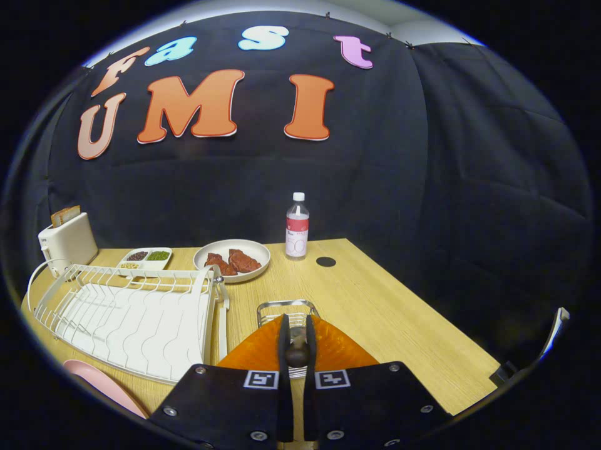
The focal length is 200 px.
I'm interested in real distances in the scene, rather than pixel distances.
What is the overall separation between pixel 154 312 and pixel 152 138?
0.59 m

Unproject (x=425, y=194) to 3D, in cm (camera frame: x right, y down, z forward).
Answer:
(49.4, -14.2, 69.8)

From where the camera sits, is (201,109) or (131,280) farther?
(201,109)

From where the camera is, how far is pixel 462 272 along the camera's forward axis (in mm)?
542

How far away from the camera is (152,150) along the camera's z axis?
0.49 m

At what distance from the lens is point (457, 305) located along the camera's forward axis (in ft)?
1.77

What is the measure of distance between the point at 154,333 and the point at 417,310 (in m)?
0.46

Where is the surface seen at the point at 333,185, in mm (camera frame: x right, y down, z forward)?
(113, -155, 688)

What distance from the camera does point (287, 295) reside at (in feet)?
1.21

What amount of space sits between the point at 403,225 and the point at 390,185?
210 mm

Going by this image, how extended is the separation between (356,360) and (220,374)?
0.203 ft

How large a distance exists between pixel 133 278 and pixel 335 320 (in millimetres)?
442

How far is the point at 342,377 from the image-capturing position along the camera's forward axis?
0.185ft

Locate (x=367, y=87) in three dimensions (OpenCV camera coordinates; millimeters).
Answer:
(261, -609, 580)

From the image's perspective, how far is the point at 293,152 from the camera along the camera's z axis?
0.62 m

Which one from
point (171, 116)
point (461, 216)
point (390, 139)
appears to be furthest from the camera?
point (390, 139)

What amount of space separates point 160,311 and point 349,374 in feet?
1.14

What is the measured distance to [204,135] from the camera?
1.720 feet

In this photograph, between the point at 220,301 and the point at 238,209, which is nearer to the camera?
the point at 220,301

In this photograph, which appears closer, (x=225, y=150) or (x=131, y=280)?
(x=131, y=280)

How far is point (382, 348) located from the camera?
0.23 meters

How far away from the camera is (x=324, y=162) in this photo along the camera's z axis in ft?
2.14

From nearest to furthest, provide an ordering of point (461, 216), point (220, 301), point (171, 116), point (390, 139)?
point (220, 301) → point (171, 116) → point (461, 216) → point (390, 139)
